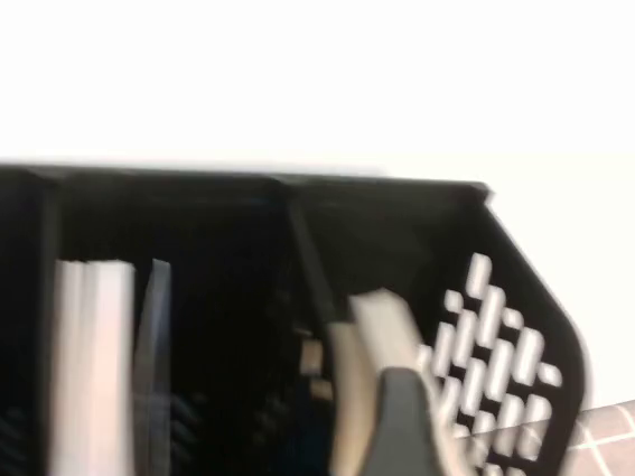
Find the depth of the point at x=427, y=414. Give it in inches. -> I'd estimate 3.6 inches.
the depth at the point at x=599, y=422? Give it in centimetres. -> Close to 61.8 centimetres.
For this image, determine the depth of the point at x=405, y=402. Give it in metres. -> 0.096 metres or so.
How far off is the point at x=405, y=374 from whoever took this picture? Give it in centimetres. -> Roughly 10.7 centimetres.
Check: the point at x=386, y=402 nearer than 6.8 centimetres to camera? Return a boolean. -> False
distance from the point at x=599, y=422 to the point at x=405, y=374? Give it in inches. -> The distance is about 22.9 inches.
